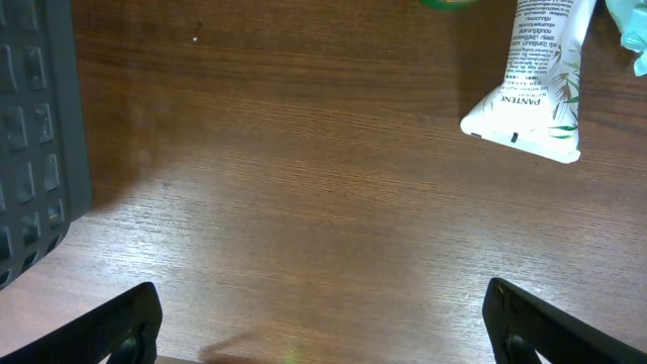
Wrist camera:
Prompt: Report the horizontal and vertical correction that brings the gripper in line with the white tube. Report lengths in centimetres. Roughly is fine.
Response: The move is 13 centimetres right and 2 centimetres up.

